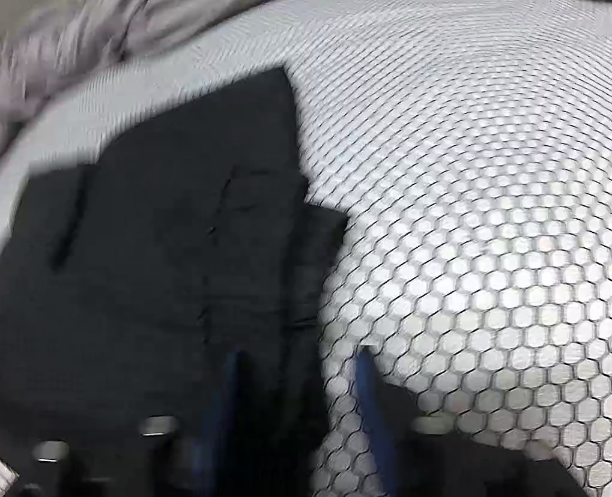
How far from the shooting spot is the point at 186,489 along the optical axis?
58 mm

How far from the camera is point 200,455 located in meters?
0.066

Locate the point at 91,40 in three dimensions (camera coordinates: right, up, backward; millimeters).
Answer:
(-402, 403, -525)

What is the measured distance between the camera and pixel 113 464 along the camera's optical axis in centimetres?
5.8

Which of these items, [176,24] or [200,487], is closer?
[200,487]

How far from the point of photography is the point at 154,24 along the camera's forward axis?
0.483m

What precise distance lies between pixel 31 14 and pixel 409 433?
1.089 metres

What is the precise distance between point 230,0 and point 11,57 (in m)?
0.584

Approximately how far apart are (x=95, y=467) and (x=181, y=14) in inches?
24.02

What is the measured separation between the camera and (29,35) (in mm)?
567

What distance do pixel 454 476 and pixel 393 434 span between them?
19 mm

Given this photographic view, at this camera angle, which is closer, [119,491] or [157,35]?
[119,491]

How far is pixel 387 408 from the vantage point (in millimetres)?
81

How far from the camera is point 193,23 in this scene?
0.483 m

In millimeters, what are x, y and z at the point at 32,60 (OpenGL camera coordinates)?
(-601, 430, -561)

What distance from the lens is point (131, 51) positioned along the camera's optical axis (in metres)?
0.543
